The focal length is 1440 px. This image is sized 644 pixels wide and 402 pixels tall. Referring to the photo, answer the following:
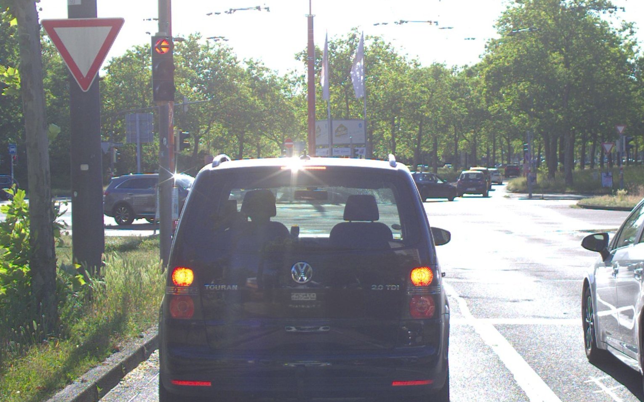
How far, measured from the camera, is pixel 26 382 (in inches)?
363

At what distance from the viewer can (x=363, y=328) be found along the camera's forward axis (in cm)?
801

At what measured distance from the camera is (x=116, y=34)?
14.5m

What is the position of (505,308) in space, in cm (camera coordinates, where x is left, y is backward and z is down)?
(-212, -1666, 123)

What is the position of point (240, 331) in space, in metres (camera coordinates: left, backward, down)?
(0.45, -7.95, 0.72)

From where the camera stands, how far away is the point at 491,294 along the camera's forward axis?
61.1 ft

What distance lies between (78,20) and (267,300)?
762 centimetres

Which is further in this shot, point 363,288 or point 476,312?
point 476,312

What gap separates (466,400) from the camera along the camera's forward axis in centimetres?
983

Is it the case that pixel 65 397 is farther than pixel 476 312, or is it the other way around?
pixel 476 312

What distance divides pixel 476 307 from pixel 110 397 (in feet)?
24.6

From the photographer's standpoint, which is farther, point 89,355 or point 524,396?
point 89,355

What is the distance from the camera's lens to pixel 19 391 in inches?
350

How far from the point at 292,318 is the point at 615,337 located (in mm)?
3903

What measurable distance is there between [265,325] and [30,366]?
248cm

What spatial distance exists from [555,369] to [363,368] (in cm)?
378

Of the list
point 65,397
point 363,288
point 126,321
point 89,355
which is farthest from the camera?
point 126,321

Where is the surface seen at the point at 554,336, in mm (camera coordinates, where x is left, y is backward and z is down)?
(-2229, -13797, 1292)

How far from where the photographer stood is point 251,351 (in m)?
8.03

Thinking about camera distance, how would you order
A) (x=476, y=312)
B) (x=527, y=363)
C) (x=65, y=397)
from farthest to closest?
(x=476, y=312)
(x=527, y=363)
(x=65, y=397)

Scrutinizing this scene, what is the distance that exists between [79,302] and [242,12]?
2151cm

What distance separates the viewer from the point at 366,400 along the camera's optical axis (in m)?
7.96

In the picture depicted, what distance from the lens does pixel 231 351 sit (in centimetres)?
804
